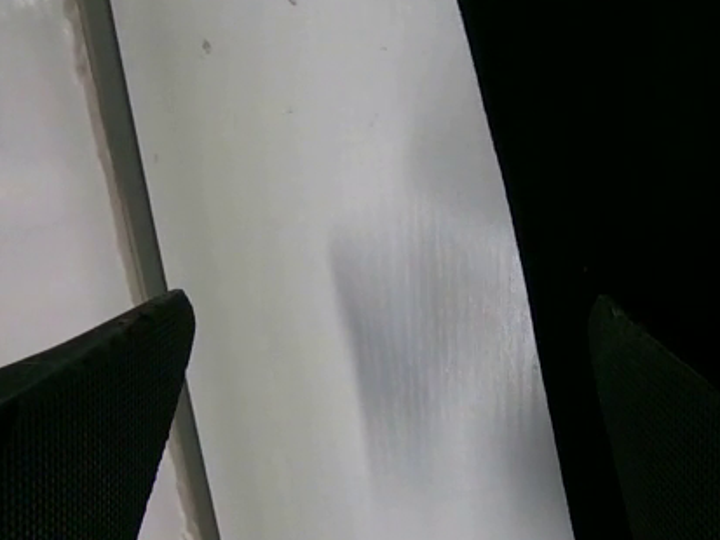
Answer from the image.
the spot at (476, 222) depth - 16.1 cm
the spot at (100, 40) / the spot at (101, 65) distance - 0.8 cm
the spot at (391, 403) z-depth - 20.3 cm
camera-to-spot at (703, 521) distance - 8.9 cm
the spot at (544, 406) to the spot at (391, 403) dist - 5.1 cm
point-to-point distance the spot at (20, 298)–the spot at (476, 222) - 26.0 cm
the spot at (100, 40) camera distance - 22.9 cm
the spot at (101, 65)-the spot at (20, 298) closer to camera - the spot at (101, 65)
